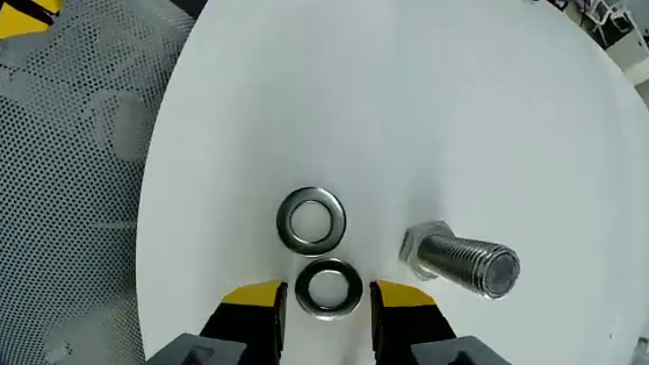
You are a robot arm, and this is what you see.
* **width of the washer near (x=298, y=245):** 3.6cm
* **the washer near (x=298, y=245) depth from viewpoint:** 12.6cm
